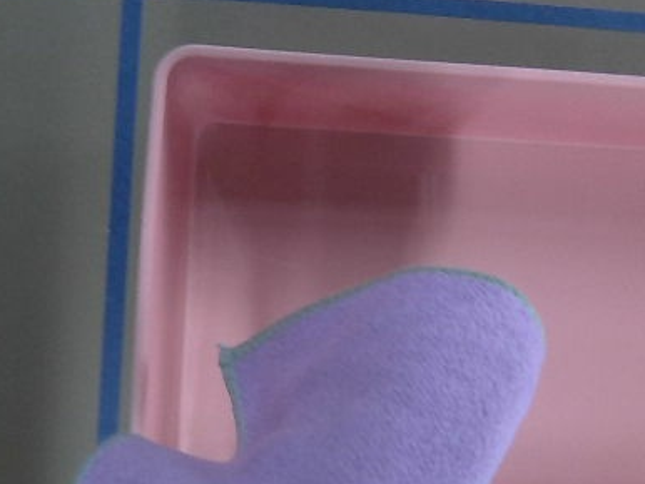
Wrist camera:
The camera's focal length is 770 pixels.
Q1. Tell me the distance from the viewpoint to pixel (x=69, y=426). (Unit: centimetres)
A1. 37.5 centimetres

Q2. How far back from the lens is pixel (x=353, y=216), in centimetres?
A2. 38.9 centimetres

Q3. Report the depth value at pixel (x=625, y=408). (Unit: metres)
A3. 0.402 metres

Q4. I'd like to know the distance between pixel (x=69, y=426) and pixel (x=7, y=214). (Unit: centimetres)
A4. 10.8 centimetres

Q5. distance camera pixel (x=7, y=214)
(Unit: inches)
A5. 14.7 inches

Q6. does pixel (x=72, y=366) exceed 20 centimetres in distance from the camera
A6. Yes

